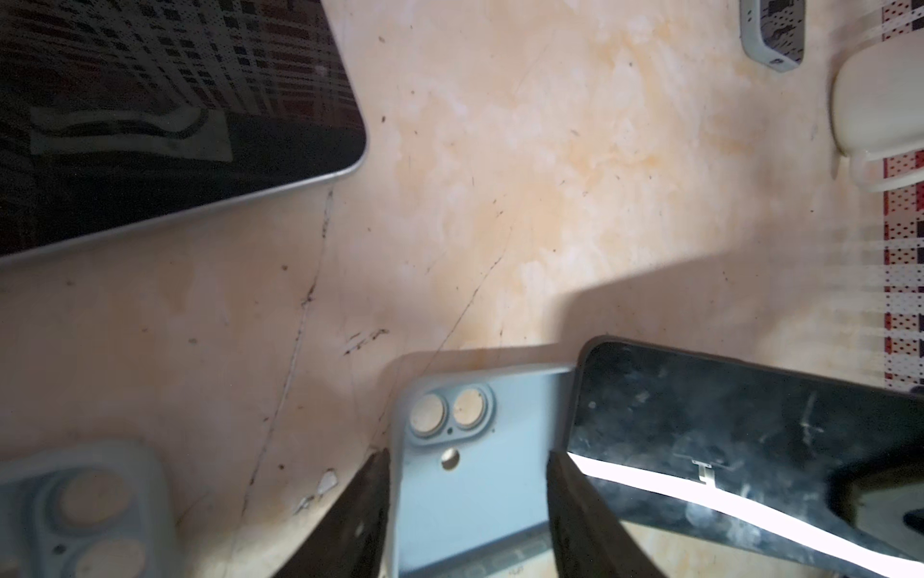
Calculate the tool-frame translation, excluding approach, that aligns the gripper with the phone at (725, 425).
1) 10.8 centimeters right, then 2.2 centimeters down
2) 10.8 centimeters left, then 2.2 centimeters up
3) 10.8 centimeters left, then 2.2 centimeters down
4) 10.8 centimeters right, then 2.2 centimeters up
1)
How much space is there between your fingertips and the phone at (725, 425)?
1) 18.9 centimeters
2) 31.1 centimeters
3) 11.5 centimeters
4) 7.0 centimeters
3)
